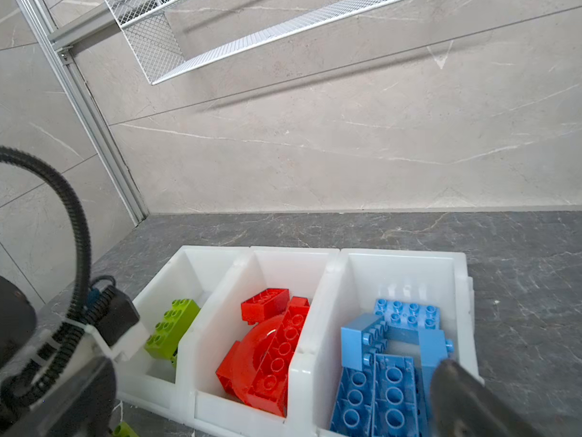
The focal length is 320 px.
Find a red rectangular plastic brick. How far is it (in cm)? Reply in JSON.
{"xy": [267, 304], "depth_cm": 36.3}
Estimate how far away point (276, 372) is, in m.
0.28
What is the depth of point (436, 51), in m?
0.42
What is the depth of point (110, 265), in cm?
67.4
